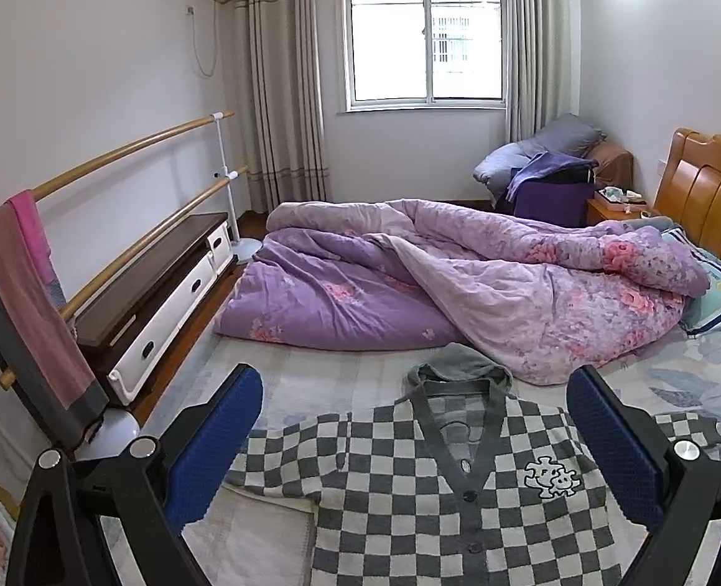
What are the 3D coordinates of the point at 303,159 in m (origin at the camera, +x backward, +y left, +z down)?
(-3.118, 0.512, -1.126)

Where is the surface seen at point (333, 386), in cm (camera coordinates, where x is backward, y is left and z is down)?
(-95.3, 7.1, 23.7)

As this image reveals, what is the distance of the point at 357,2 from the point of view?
8.185 ft

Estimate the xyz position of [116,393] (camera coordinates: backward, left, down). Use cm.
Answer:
(-130.5, 101.9, 42.4)

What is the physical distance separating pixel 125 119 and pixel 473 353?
2.117 meters

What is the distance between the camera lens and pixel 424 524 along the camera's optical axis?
1.951 ft

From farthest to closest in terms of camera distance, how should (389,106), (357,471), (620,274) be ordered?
(389,106) → (620,274) → (357,471)

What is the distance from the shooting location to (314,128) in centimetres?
295.2

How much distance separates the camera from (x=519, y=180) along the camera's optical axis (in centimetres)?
204.0

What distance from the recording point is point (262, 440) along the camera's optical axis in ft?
2.652

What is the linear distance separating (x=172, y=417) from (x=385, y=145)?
110.88 inches

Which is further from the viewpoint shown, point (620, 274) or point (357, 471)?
point (620, 274)

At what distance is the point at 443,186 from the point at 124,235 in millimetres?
2547

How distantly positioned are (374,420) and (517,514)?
37.2 centimetres

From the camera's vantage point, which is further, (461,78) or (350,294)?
(461,78)

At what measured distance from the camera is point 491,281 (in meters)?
1.047

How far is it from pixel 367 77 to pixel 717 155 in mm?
2704

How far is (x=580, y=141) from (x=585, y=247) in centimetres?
166.1

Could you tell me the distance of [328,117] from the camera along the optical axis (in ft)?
9.856

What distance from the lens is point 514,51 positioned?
7.878 ft

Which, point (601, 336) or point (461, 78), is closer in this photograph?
point (601, 336)

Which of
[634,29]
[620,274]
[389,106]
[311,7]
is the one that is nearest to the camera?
[620,274]

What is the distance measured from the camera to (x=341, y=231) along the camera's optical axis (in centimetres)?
146.6
